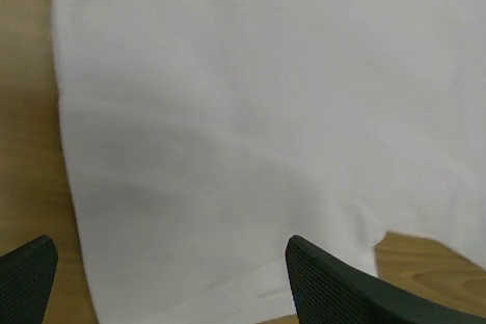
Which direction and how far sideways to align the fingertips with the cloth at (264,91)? The arm's lateral step to align the jaws with the cloth at (264,91) is 45 millimeters right.
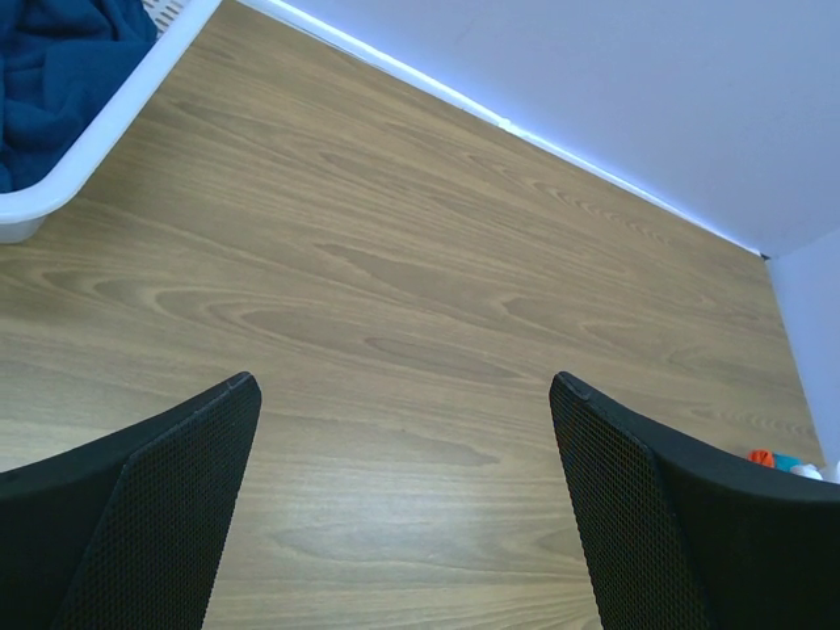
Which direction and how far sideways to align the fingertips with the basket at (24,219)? The arm's lateral step to align the jaws with the basket at (24,219) is 172 millimeters left.
